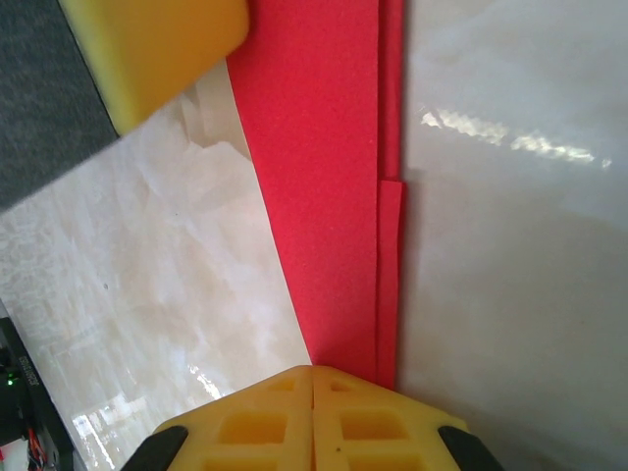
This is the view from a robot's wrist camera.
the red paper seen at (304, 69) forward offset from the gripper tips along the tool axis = 15 mm
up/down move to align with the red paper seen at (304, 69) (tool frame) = up by 70 mm
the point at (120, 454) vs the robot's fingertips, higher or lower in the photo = lower
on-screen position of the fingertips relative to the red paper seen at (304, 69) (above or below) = below
